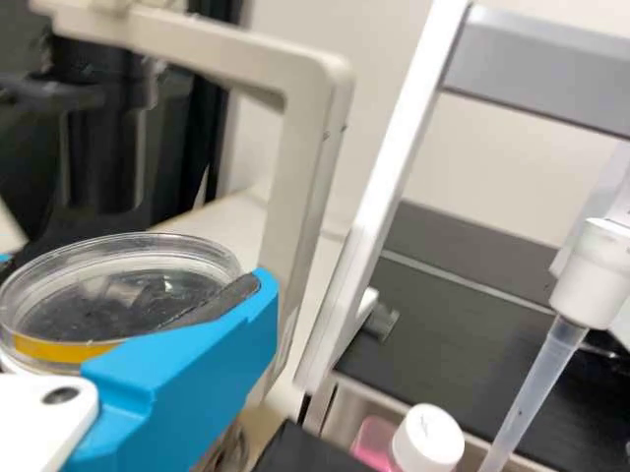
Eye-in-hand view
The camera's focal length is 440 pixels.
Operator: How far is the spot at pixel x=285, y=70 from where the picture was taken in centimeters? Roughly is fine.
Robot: 23 cm from the camera.
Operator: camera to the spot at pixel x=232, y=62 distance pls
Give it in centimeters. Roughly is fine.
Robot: About 24 cm from the camera.
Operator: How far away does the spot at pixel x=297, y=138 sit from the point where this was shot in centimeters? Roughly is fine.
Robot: The spot at pixel x=297, y=138 sits about 24 cm away.
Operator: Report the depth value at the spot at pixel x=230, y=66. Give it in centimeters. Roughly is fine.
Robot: Close to 24 cm.
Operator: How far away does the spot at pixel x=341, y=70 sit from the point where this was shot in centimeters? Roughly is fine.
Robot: Approximately 23 cm.
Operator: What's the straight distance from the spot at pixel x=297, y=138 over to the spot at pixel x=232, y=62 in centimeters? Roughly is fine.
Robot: I get 5 cm.
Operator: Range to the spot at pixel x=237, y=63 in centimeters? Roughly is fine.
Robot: The spot at pixel x=237, y=63 sits about 24 cm away.
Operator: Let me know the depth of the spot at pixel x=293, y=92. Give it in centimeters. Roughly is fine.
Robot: Somewhere near 23 cm.
